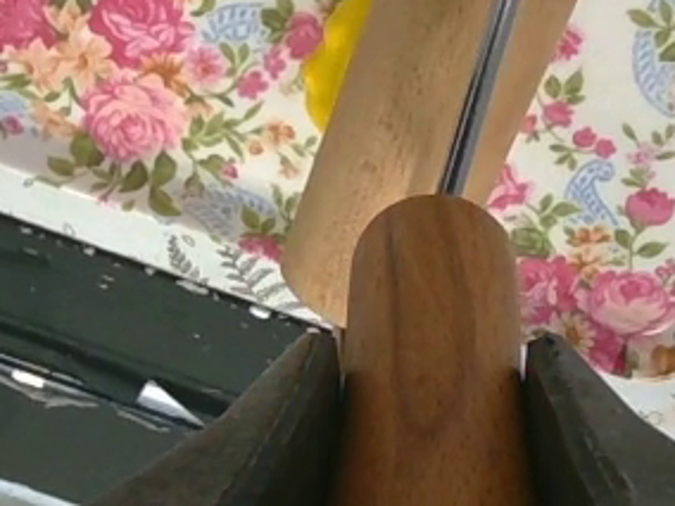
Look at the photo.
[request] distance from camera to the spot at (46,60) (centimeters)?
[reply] 33.9 cm
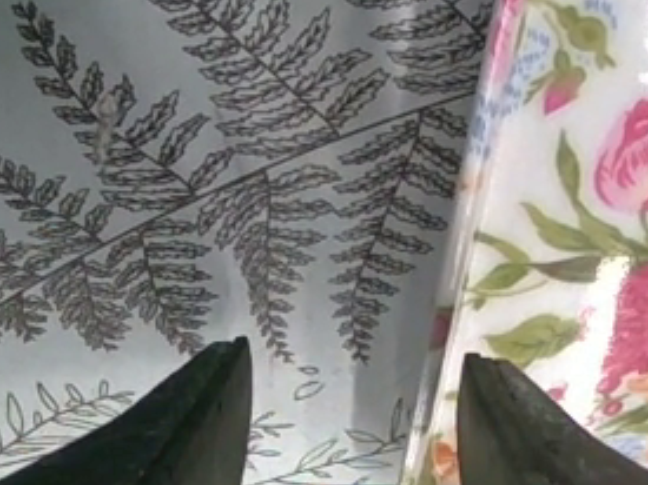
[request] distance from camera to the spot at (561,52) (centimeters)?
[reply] 13.6 cm
